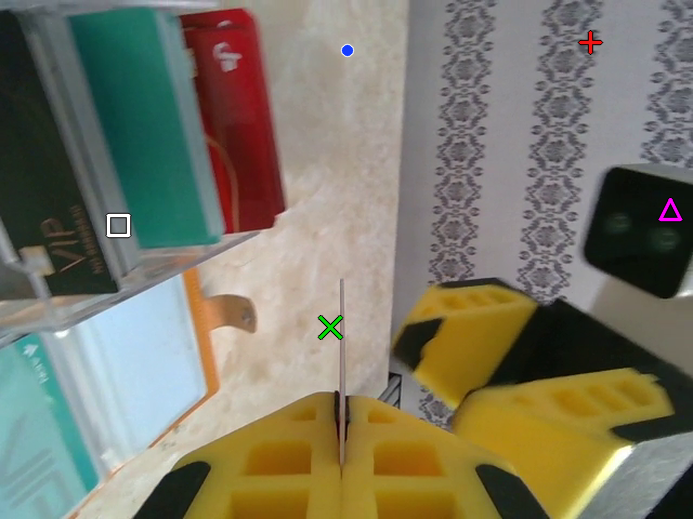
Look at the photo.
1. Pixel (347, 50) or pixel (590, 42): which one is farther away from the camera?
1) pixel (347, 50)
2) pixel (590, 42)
2)
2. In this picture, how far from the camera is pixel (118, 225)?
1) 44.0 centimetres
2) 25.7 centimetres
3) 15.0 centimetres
3)
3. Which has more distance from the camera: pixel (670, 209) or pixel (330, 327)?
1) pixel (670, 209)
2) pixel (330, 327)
2)
